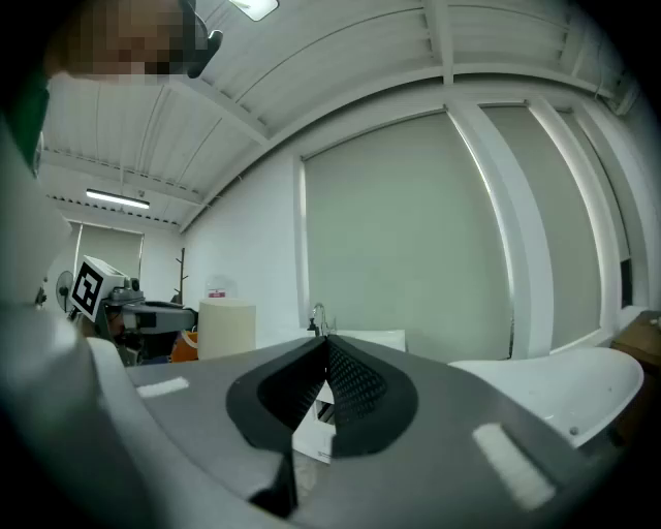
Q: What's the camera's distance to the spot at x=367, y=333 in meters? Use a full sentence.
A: The estimated depth of the spot at x=367, y=333 from the camera is 1.07 m.
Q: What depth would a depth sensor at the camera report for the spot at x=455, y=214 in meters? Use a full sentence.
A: The distance from the camera to the spot at x=455, y=214 comes out to 0.97 m.
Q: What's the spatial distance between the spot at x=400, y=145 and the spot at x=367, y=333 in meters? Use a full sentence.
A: Between the spot at x=400, y=145 and the spot at x=367, y=333, the distance is 1.72 m.
